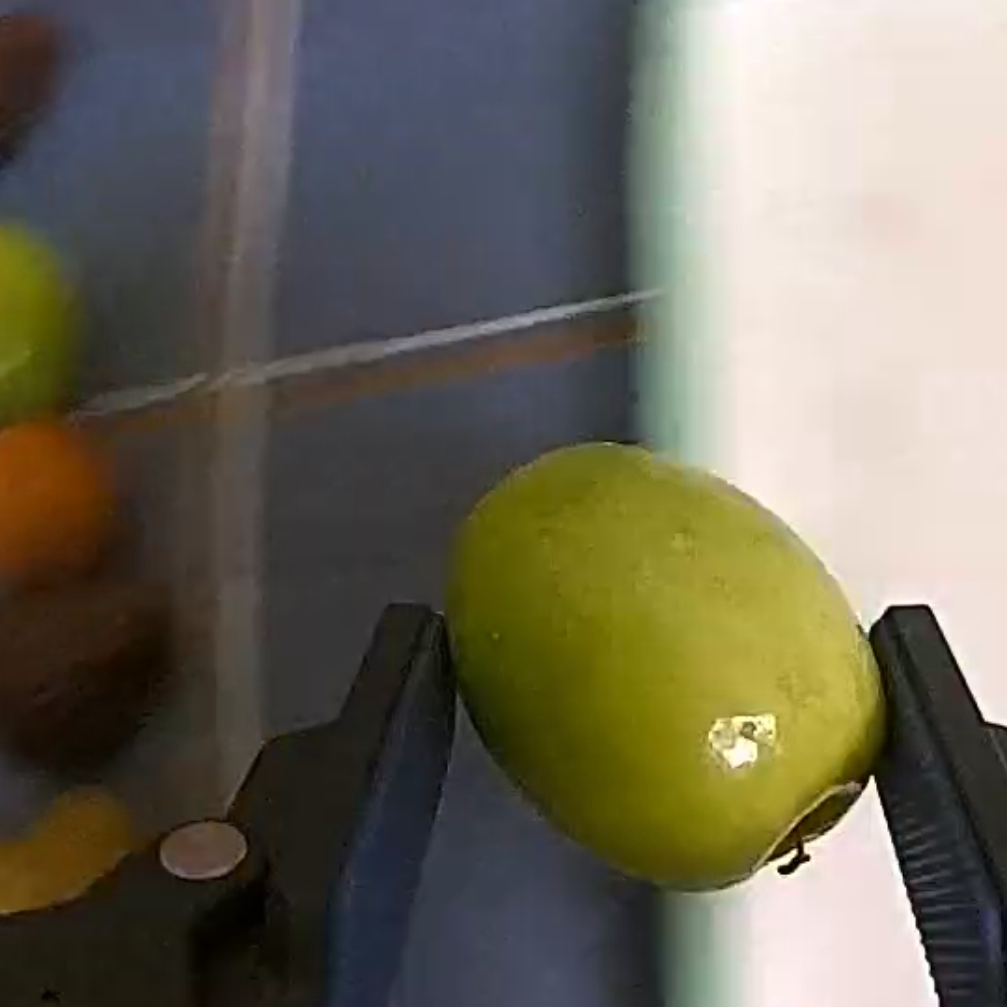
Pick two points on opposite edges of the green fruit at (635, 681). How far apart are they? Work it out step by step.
Real span ≈ 3.6 cm
Endpoints: (520, 786), (795, 536)
Span in pixels = sqrt((795 - 520)^2 + (786 - 536)^2) = 372 px
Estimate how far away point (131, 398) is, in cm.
23.3
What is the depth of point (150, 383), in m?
0.234
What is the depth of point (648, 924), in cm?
16.6
